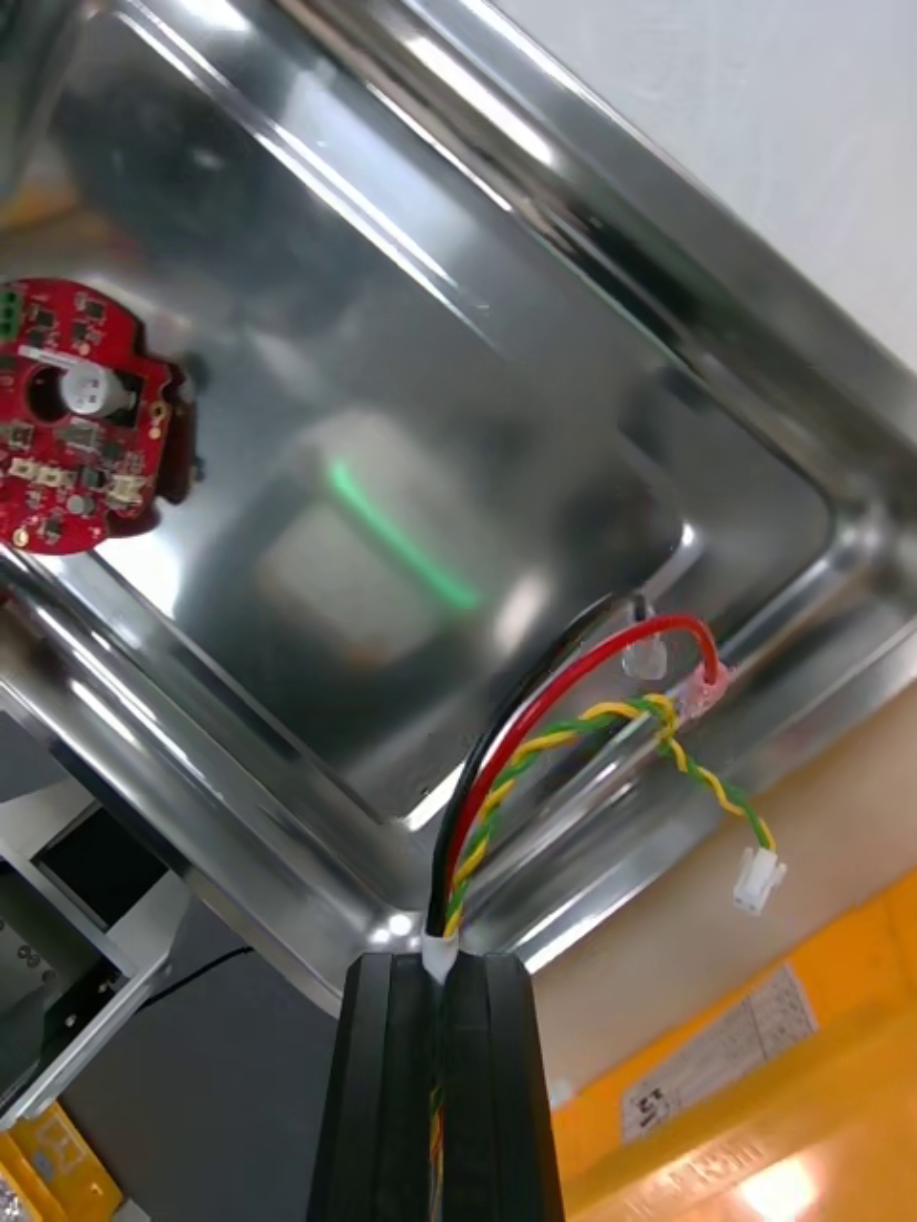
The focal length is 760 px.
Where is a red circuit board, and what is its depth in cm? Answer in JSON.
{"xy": [56, 482], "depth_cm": 24.9}
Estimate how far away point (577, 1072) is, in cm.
25.1
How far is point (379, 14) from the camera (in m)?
0.185
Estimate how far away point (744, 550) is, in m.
0.211
